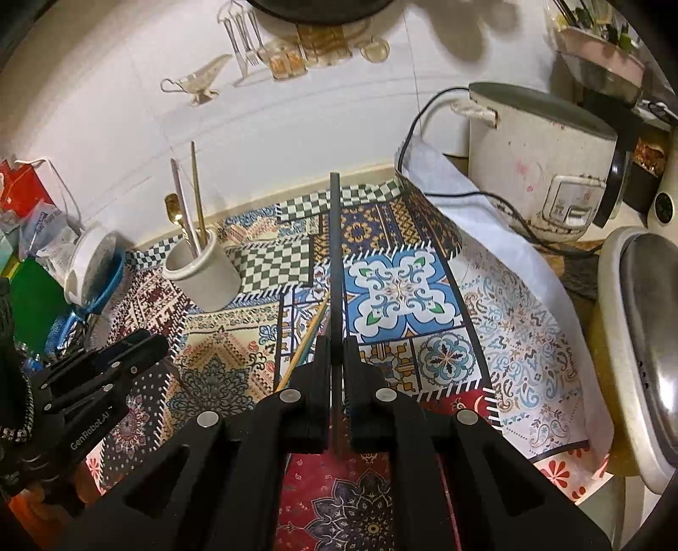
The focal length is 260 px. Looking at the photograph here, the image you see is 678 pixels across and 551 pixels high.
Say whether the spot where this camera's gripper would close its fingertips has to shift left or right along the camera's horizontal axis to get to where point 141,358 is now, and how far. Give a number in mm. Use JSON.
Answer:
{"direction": "left", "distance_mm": 134}

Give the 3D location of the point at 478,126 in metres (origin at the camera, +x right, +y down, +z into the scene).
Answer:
(0.198, -0.208, 0.267)

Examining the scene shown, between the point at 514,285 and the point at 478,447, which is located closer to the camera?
the point at 478,447

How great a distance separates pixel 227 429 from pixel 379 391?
0.156ft

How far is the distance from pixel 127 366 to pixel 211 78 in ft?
1.37

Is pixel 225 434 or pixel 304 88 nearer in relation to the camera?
pixel 225 434

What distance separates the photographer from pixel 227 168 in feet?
1.39

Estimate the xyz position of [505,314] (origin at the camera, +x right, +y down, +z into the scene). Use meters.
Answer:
(0.193, 0.038, 0.241)

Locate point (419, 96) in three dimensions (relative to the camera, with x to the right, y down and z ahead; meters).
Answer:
(0.150, -0.311, 0.345)

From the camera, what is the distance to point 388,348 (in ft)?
0.88

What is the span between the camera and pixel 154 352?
15.5 centimetres

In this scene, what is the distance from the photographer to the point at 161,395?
28.2 cm

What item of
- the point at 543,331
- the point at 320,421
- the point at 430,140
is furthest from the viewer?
the point at 430,140

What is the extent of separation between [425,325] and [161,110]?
1.732ft

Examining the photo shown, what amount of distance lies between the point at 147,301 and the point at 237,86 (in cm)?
42.3

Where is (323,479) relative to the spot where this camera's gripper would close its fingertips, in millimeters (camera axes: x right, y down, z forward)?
(-8, 150, 63)

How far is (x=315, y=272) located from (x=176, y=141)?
1.145ft

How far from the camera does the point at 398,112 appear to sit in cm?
36.9

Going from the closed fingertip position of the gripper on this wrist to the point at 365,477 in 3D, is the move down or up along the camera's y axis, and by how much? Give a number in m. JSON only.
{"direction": "down", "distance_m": 0.142}

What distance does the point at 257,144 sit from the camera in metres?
0.40

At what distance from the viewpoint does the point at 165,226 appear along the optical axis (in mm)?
493

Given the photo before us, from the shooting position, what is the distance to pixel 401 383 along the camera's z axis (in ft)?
0.79

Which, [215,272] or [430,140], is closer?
[215,272]

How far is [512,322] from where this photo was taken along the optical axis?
23.0 centimetres

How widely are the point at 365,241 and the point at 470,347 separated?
21.2 centimetres

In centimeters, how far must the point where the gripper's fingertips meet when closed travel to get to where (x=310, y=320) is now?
18.5

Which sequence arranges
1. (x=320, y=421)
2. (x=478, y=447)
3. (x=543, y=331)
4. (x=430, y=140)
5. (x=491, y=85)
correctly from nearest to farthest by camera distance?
1. (x=478, y=447)
2. (x=320, y=421)
3. (x=543, y=331)
4. (x=491, y=85)
5. (x=430, y=140)
